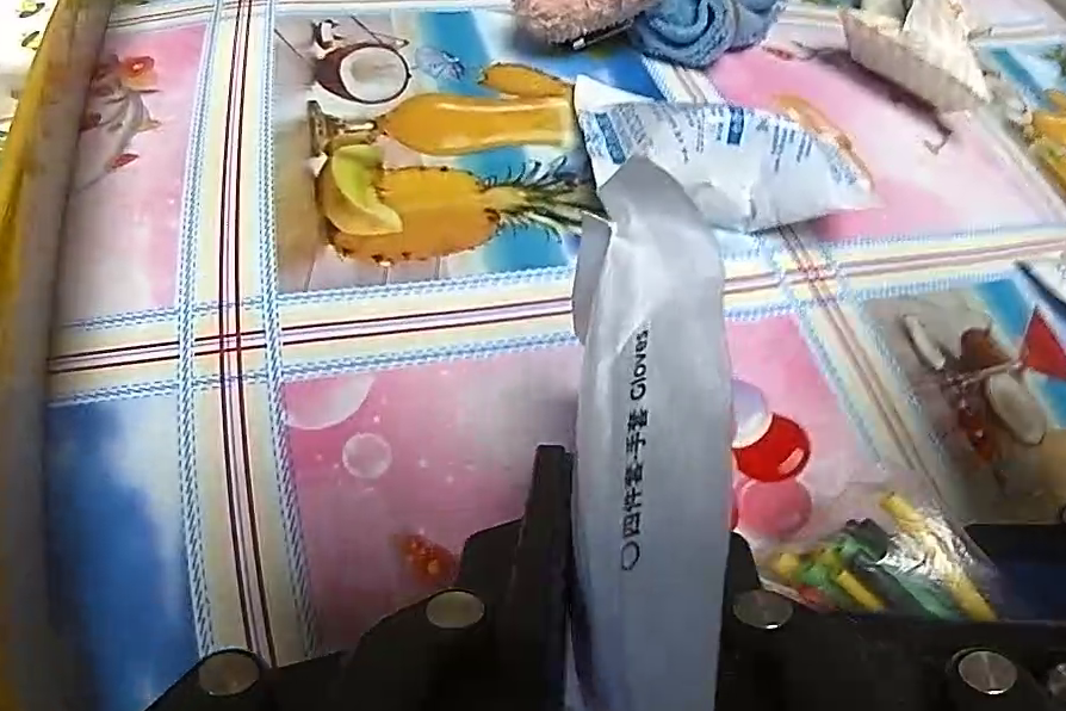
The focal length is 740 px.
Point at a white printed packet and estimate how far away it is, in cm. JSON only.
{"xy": [750, 169], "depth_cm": 19.2}
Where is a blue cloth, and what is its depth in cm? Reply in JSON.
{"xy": [724, 2], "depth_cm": 23.5}
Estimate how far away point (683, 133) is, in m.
0.190
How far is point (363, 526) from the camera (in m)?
0.126
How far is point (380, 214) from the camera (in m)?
0.175
